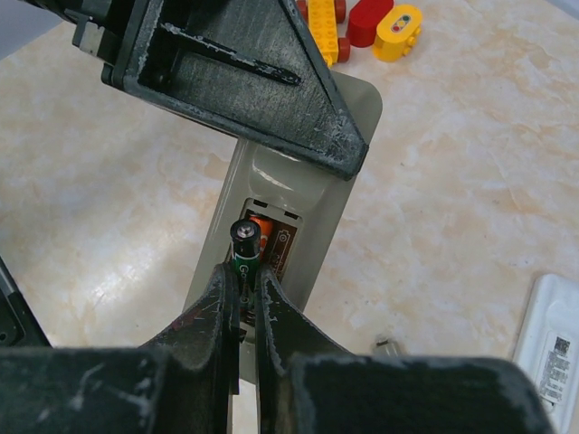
By my estimate, point column 544, row 136 is 0.447 metres from the camera.
Seen from the camera, point column 506, row 130 lies at a depth of 0.449 metres.
Seen from the camera, of point column 157, row 203 and point column 202, row 40 the further one is point column 157, row 203.
The distance separating point column 506, row 130 and point column 202, row 40 is roughly 0.421 metres.
The distance from the camera to point column 562, row 282 is 0.372 metres.
